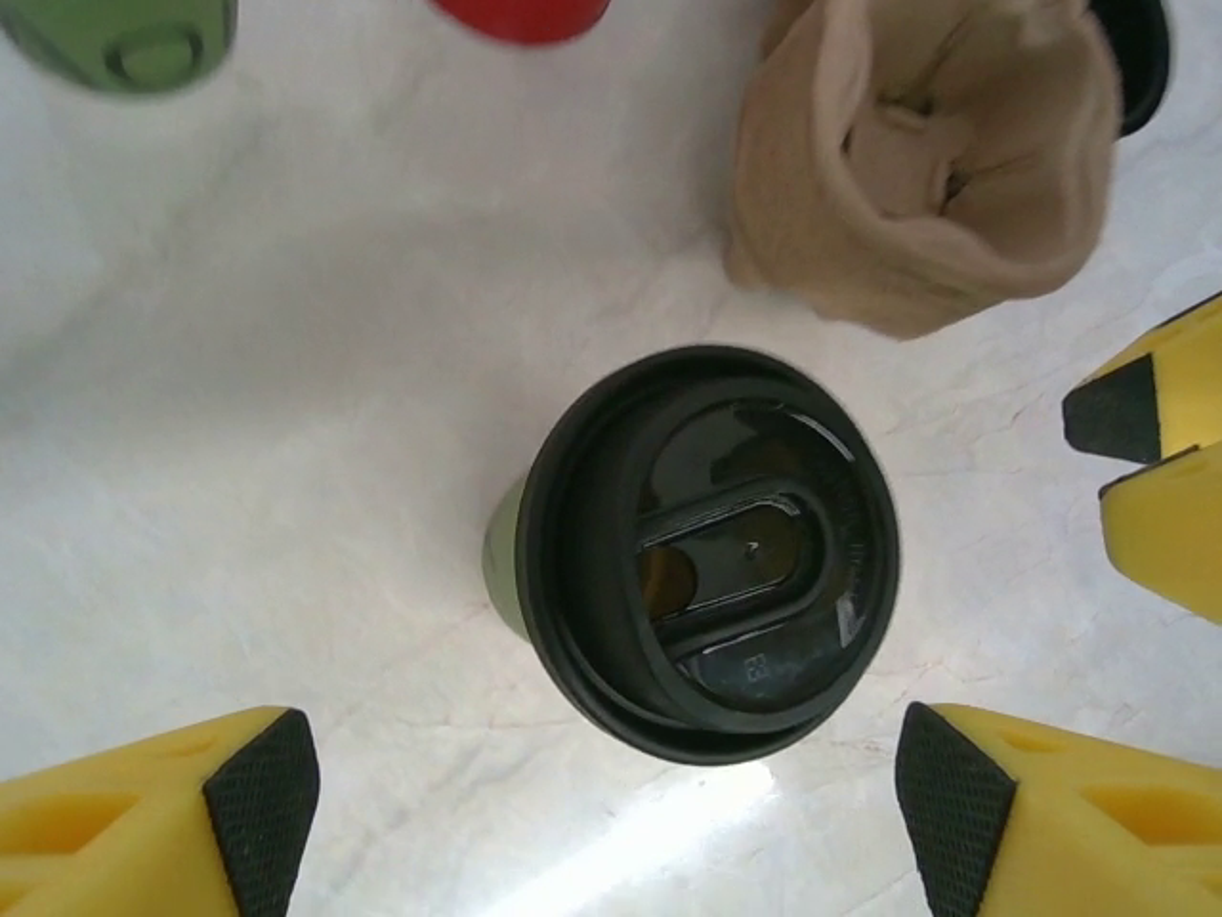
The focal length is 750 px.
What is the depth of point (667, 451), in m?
0.146
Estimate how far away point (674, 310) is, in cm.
29.6
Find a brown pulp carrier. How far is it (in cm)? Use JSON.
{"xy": [927, 153], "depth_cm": 27.1}
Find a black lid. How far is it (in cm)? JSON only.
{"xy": [707, 554], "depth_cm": 15.0}
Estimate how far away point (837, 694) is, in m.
0.155
